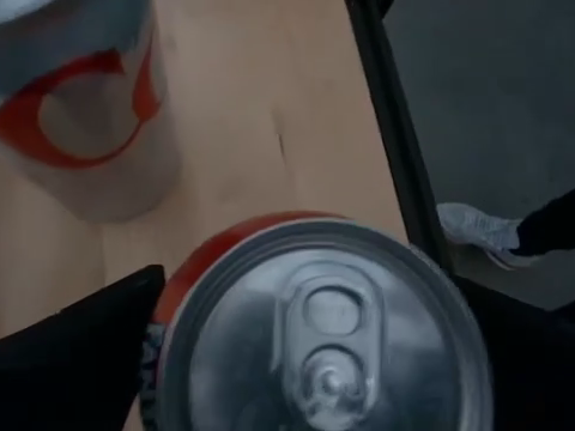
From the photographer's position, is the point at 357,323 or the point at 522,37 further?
the point at 522,37

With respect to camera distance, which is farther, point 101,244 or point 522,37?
point 522,37

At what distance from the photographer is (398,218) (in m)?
0.206

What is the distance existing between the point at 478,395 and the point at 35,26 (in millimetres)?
107

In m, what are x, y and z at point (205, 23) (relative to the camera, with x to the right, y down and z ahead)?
(-0.046, -0.107, 0.213)

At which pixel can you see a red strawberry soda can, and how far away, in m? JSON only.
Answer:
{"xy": [318, 323], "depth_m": 0.069}

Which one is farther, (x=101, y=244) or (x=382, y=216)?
(x=382, y=216)

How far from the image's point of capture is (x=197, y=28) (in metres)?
0.211

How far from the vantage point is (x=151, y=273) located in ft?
0.314

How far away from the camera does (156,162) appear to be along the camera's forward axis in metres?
0.149

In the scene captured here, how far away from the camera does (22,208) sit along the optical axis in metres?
0.171

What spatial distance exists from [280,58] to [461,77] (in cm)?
120.9

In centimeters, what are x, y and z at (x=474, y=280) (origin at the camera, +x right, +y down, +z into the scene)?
(49.6, 17.4, 106.3)

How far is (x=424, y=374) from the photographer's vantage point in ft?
0.227

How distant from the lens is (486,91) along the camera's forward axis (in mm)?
1241

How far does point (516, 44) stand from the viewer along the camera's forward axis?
132.3 centimetres

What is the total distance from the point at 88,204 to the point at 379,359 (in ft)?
0.417
